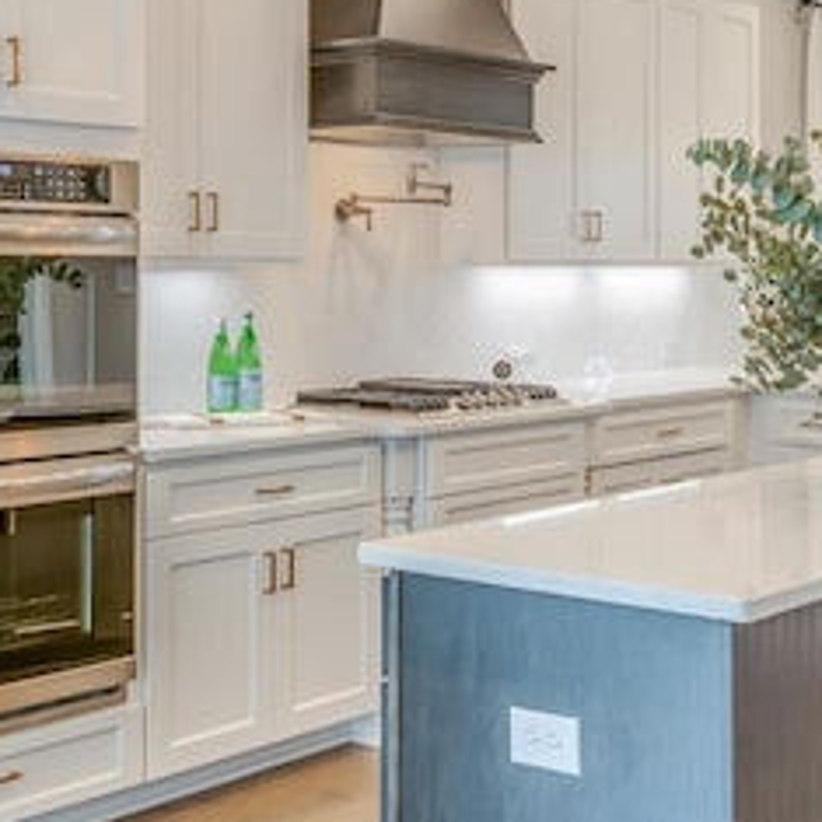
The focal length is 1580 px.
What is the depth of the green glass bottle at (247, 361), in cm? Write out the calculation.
Endpoints: (246, 311), (251, 412)
Real size ≈ 29.2 cm
Size in pixels = sqrt((251 - 246)^2 + (412 - 311)^2) = 101 px
Depth = focal length * real size / size in pixels = 1580 * 29.2 / 101 = 456.8 cm
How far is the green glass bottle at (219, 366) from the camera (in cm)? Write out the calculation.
Endpoints: (223, 318), (222, 413)
Real size ≈ 27.5 cm
Size in pixels = sqrt((223 - 222)^2 + (413 - 318)^2) = 95 px
Depth = focal length * real size / size in pixels = 1580 * 27.5 / 95 = 457.4 cm
